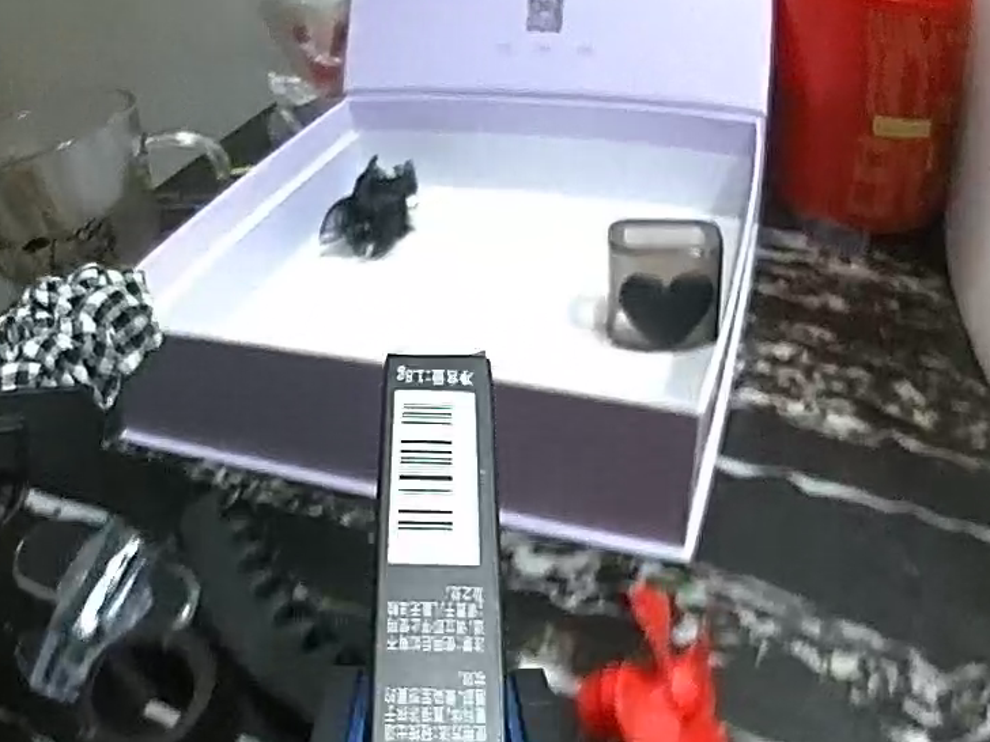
Should the camera swing right or left to carry the black comb away from the centre of the view?
A: right
B: left
A
With x increasing toward the image's left edge, which of the scrunchie or the red clip has the smaller x?
A: the scrunchie
B: the red clip
B
If you nudge a selection box from the black comb to the scrunchie on this image using arrow keys, do you press left or right?
A: left
B: right
A
From the camera's view, is it untrue that the red clip is not to the left of the barcode?
A: yes
B: no
B
